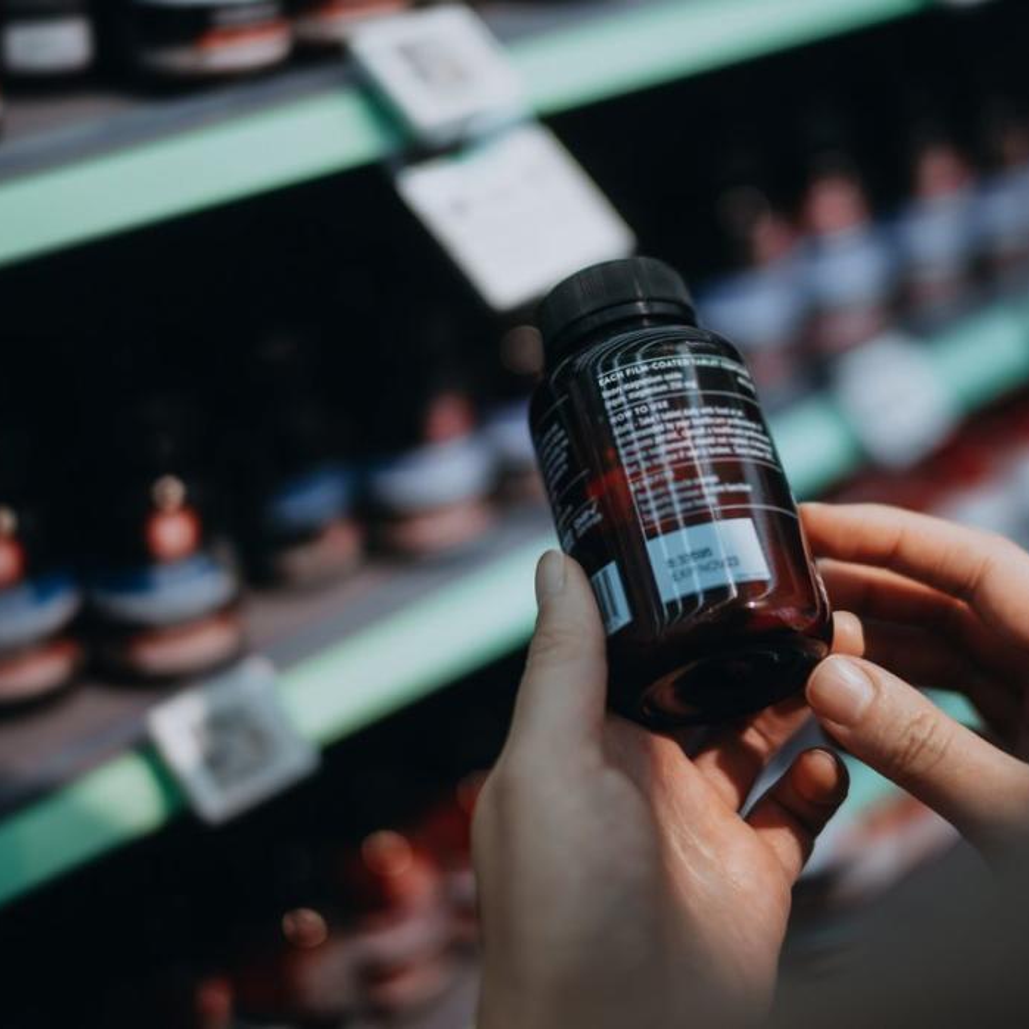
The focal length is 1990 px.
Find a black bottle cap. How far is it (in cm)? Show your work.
Location: (608, 301)
Edges: (536, 324), (680, 278)
Apparent size = √((680 - 536)² + (324 - 278)²) = 151 px
Real size ≈ 3.8 cm
Distance from the camera = focal length × real size / apparent size = 1990 × 3.8 / 151 = 50.1 cm
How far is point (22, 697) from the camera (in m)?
0.65
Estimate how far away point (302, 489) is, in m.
0.72
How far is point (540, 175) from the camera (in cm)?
62.7
